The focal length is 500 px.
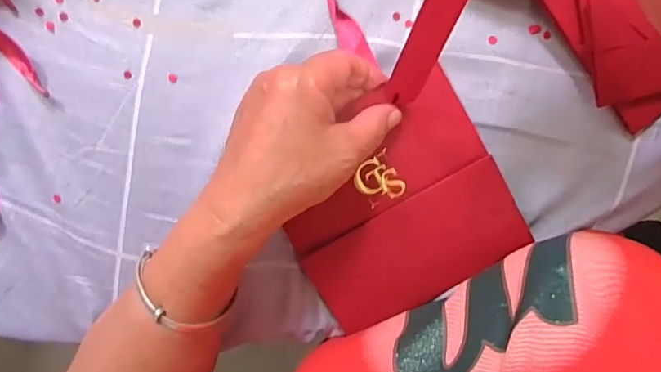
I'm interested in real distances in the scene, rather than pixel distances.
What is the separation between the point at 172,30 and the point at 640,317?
0.318 metres

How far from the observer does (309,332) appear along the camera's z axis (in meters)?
0.335

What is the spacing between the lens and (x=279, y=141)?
9.90 inches

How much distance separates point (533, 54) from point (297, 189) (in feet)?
0.618

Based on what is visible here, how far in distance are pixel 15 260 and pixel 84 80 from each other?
130 millimetres

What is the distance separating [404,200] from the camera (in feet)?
1.026

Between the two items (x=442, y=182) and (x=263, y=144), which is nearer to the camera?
(x=263, y=144)

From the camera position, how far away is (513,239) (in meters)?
0.306

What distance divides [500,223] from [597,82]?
0.106 meters

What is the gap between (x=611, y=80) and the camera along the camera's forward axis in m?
0.301

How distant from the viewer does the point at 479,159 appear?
0.305 m

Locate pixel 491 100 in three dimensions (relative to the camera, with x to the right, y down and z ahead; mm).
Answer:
(106, -56, 323)

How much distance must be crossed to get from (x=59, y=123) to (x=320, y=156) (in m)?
0.196

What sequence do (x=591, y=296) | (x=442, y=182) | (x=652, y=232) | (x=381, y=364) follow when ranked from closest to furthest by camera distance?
(x=591, y=296)
(x=381, y=364)
(x=442, y=182)
(x=652, y=232)

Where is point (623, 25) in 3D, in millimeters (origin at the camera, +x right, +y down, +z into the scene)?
(172, -94, 287)

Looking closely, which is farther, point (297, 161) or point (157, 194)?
point (157, 194)

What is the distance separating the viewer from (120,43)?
0.333 metres

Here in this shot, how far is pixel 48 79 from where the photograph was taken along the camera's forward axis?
13.25 inches

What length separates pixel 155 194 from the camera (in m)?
0.337

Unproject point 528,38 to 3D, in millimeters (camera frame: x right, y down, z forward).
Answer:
(130, -97, 323)

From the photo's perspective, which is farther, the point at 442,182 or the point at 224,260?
the point at 442,182

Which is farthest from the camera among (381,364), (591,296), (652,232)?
(652,232)

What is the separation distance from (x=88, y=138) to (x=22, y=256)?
0.296 ft
